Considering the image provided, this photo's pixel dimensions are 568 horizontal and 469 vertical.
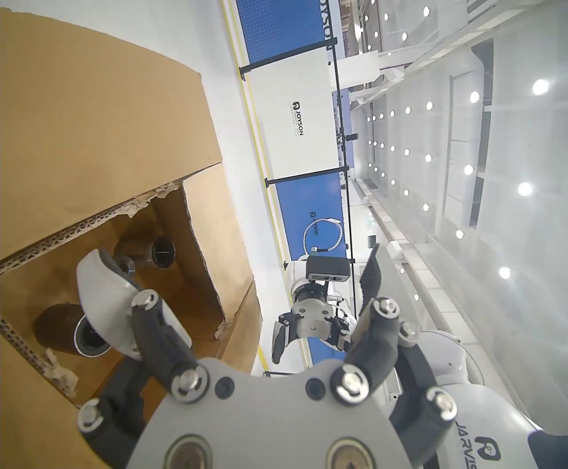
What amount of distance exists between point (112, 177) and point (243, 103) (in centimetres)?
289.9

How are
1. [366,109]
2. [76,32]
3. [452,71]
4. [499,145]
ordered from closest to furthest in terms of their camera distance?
[76,32]
[499,145]
[452,71]
[366,109]

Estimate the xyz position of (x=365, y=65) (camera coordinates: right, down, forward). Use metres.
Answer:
(1.959, -3.590, 4.211)

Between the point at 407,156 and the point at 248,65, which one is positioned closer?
the point at 248,65

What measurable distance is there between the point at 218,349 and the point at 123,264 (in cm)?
17.2

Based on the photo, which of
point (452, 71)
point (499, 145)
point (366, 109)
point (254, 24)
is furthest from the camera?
point (366, 109)

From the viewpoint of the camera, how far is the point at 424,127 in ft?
16.583

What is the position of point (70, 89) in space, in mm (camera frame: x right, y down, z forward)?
(-115, -85, 111)

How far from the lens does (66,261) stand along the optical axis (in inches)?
9.36

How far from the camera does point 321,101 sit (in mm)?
2423

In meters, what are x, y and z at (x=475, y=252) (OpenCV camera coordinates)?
(4.296, 0.297, 4.240)

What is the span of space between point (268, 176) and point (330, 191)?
2.984 ft

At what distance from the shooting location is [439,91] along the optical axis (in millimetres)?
4336

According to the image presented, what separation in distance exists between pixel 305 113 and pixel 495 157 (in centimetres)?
369.2

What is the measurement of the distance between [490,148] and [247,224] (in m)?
4.590

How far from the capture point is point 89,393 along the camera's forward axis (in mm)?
246

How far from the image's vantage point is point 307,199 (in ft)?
10.045

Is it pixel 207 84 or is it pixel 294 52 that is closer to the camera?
pixel 207 84

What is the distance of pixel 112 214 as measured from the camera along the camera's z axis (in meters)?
0.154

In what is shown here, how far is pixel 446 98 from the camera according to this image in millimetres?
4230

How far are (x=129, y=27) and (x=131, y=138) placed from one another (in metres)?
1.540

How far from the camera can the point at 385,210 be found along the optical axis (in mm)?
6855
